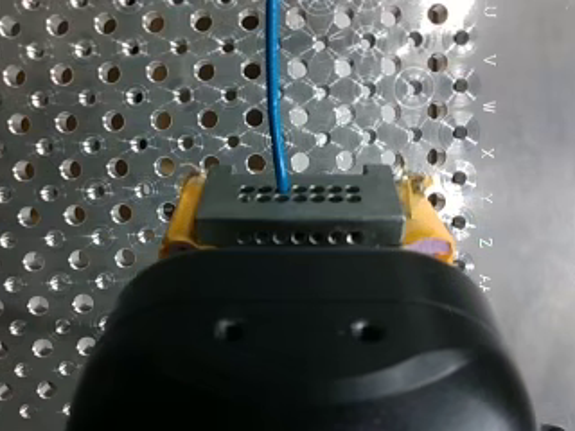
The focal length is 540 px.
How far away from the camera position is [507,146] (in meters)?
0.241

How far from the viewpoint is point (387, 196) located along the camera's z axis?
11.0 centimetres

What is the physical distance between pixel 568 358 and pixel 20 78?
0.278 metres

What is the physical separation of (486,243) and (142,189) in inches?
6.17

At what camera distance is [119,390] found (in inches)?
2.64

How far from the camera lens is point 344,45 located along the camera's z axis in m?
0.232

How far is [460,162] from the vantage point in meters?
0.241

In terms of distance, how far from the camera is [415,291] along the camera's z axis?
0.253 feet

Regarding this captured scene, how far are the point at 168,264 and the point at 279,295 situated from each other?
0.019 meters

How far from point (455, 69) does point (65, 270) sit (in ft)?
0.634

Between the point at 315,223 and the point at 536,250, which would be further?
the point at 536,250

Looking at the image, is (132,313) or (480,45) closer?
(132,313)

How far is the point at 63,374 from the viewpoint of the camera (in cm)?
24.6

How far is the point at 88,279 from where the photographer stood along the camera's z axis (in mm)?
241

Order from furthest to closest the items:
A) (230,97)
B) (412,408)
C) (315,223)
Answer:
(230,97) → (315,223) → (412,408)

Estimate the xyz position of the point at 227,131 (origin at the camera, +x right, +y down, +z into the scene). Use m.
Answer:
(-0.026, -0.037, 0.235)

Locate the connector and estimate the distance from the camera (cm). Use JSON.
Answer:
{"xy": [299, 216], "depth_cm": 10.4}

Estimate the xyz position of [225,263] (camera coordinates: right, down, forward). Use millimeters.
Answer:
(-10, 7, 82)
